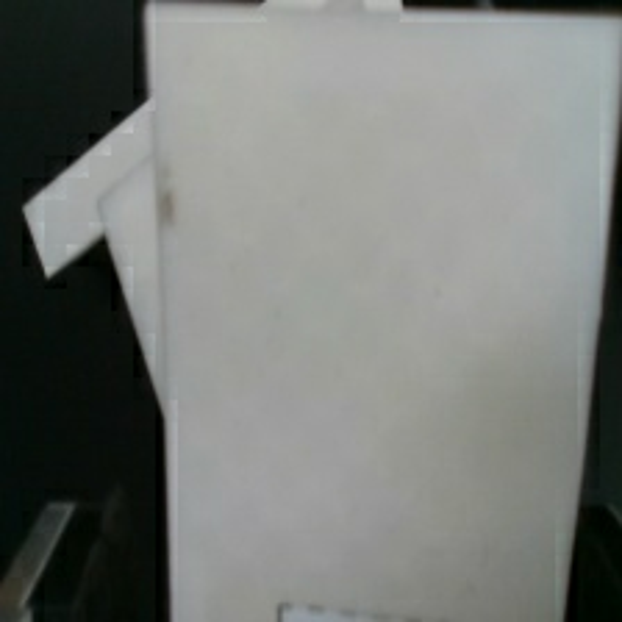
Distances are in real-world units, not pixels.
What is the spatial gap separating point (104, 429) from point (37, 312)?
48 millimetres

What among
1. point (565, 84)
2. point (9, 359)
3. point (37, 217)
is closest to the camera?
point (565, 84)

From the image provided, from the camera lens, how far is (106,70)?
21.4cm

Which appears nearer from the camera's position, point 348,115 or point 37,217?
point 348,115

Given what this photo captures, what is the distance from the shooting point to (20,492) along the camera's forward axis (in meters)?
0.247

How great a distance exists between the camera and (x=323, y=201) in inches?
2.52

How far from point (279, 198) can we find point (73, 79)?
196mm

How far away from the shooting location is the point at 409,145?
0.062 meters

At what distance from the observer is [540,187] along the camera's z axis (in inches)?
2.45

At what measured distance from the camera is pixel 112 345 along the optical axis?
0.234 m

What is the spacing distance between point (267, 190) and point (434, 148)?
2.4 centimetres

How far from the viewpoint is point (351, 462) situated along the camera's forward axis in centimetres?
7.1

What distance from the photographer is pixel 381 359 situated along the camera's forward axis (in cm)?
6.7

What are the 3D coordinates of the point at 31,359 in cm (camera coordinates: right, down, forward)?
(-15.2, 1.6, 23.6)

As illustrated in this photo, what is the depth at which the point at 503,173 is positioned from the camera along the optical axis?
2.45 inches

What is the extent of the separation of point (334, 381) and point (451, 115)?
0.028 m

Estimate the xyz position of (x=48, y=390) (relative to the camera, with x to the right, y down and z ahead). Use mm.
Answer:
(-144, 25, 238)

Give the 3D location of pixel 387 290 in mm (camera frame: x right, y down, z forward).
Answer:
(11, -1, 65)

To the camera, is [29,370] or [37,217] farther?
[29,370]

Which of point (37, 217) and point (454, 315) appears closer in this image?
point (454, 315)

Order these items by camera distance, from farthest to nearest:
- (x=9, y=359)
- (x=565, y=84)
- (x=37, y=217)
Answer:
(x=9, y=359) → (x=37, y=217) → (x=565, y=84)

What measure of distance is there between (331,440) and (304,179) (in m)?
0.024
